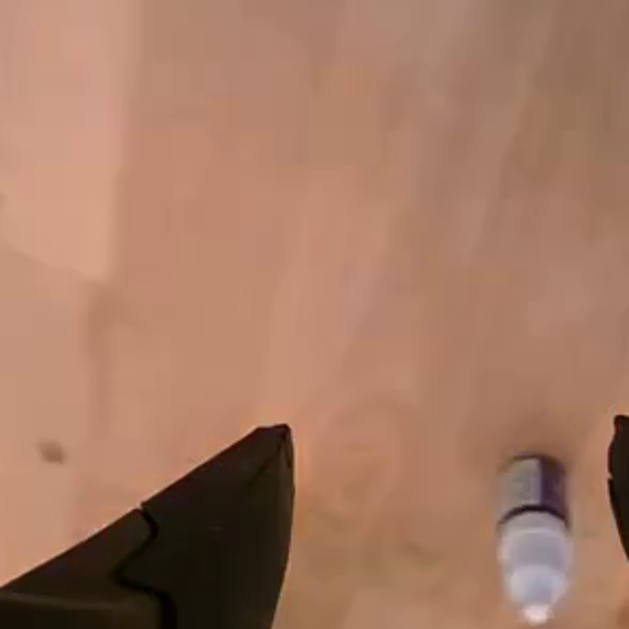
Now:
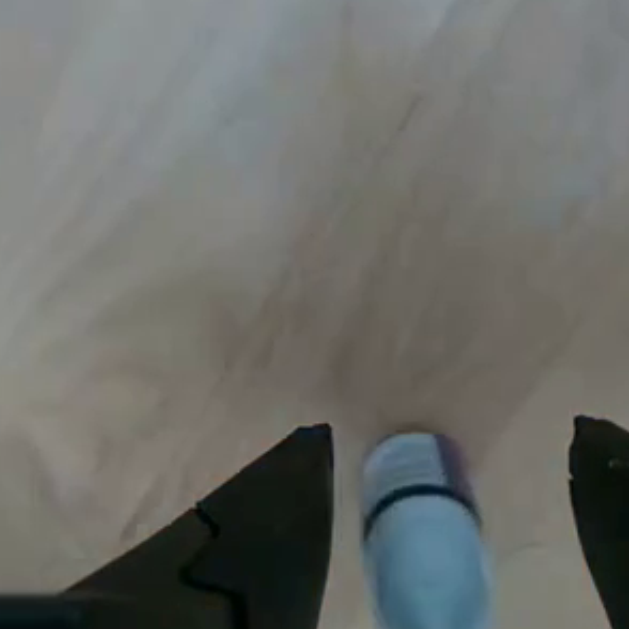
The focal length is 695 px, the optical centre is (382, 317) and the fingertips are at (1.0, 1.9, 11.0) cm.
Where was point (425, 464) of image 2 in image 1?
[529, 486]
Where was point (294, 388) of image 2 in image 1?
[446, 448]
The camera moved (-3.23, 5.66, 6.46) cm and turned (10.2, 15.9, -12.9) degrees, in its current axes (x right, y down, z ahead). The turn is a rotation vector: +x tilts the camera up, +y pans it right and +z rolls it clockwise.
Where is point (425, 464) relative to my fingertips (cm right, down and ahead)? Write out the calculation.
Same point in image 1: (529, 486)
Lens distortion: small
Corrected for the turn = (529, 486) rotated by (-10.2, -15.9, 12.9) degrees = (280, 630)
Shift in y = 630 - 464 = 166 px
Pixels from centre = 630 - 317 = 313 px
Depth = (focal length * move down - pixels from centre * move ahead) / shift = (695 * 5.66 - 313 * 6.46) / 166 = (3933.7 - 2021.98) / 166 = 1911.72 / 166 = 11.5 cm
Right of the camera = (x - centre x) * depth / focal length = (425 - 382) * 11.5 / 695 = 0.7 cm
Down from the camera = (y - centre y) * depth / focal length = (464 - 317) * 11.5 / 695 = 2.4 cm
Offset = (right, down, depth) - fingertips = (0.7, 2.4, 11.5) - (1.0, 1.9, 11.0) = (-0.3, 0.5, 0.5) cm
Between the fingers? yes
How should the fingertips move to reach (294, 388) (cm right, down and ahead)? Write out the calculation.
Same point in image 1: (446, 448)
Lens distortion: small
Corrected for the turn = (446, 448) rotated by (-10.2, -15.9, 12.9) degrees = (203, 575)
Shift in y = 575 - 388 = 187 px
Pixels from centre = 575 - 317 = 258 px
Depth = (focal length * move down - pixels from centre * move ahead) / shift = (695 * 5.66 - 258 * 6.46) / 187 = (3933.7 - 1666.68) / 187 = 2267.02 / 187 = 12.1 cm
Right of the camera = (x - centre x) * depth / focal length = (294 - 382) * 12.1 / 695 = -1.5 cm
Down from the camera = (y - centre y) * depth / focal length = (388 - 317) * 12.1 / 695 = 1.2 cm
Offset = (right, down, depth) - fingertips = (-1.5, 1.2, 12.1) - (1.0, 1.9, 11.0) = (-2.5, -0.7, 1.1) cm
Between the fingers? maybe
